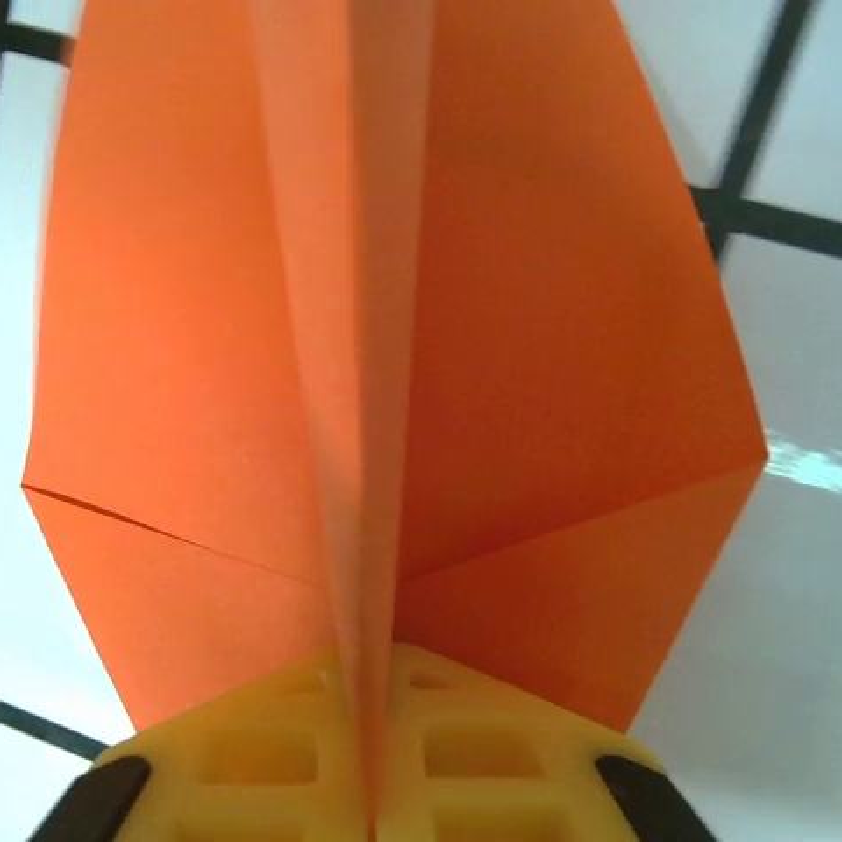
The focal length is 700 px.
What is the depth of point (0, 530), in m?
0.107
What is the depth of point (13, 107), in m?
0.097
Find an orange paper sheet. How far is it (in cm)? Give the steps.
Position in the image: (392, 372)
Edge pixels: (35, 398), (751, 398)
Size in the image = 751 - 35 = 716 px
Physical size ≈ 9.6 cm
Distance = focal length · physical size / size in the image = 700 · 9.6 / 716 = 9.4 cm
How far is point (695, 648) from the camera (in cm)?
8.9
